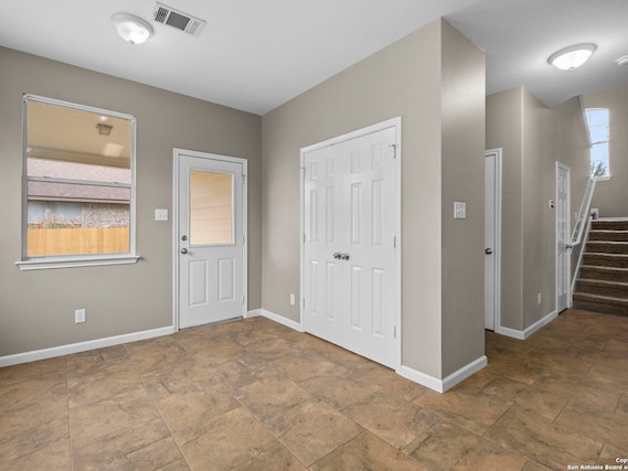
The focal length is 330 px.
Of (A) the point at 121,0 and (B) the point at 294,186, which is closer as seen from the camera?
(A) the point at 121,0

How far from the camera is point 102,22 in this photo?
2.48 meters

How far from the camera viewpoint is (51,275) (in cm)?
302

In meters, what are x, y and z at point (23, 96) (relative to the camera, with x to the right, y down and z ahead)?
(-2.58, -1.23, 2.88)

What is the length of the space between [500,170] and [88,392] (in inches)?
173

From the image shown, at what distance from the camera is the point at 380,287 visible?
9.64ft

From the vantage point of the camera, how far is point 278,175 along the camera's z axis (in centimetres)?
423

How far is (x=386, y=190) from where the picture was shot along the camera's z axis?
2.85 m

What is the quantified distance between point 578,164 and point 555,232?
1.87m

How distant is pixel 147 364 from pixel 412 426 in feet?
7.40

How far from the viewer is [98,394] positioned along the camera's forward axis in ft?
7.81

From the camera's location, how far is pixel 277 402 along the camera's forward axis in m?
2.30

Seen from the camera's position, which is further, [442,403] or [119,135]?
[119,135]

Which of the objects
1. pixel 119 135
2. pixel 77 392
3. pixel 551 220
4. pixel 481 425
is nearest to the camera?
pixel 481 425

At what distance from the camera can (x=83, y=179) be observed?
3190 millimetres

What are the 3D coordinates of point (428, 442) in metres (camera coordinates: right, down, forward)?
(0.65, 1.17, 1.87)

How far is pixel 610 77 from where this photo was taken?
3.40 metres

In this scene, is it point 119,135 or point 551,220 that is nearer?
point 119,135

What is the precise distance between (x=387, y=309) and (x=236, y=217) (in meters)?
2.36

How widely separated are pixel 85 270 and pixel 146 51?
2.14 m

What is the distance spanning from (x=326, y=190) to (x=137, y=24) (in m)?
2.11

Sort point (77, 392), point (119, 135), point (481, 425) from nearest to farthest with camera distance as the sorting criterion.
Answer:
point (481, 425)
point (77, 392)
point (119, 135)

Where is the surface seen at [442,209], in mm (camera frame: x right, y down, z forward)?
(950, -196, 2462)
